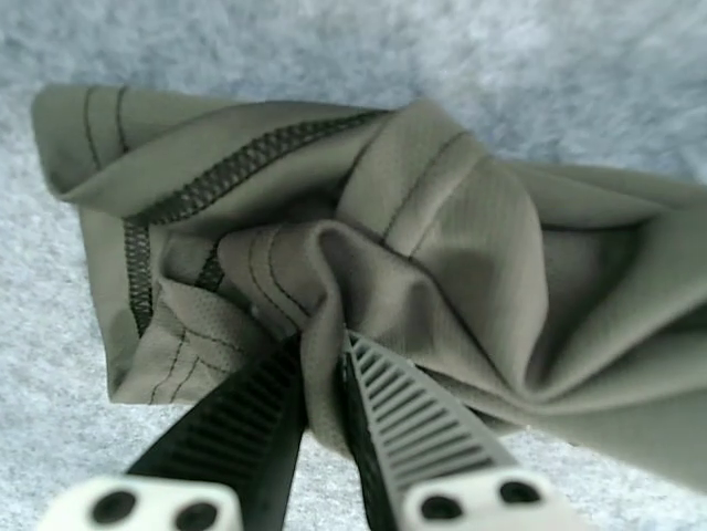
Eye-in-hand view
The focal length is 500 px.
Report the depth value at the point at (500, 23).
That's 4.2 inches.
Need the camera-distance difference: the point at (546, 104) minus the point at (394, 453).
1.2 inches farther.
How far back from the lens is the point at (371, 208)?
About 4.9 inches from the camera.
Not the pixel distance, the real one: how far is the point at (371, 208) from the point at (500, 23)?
Just about 1.9 inches.
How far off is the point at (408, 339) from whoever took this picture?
The camera is 5.3 inches from the point at (408, 339).
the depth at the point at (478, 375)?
It's 5.3 inches away.
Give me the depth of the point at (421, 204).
4.7 inches from the camera.
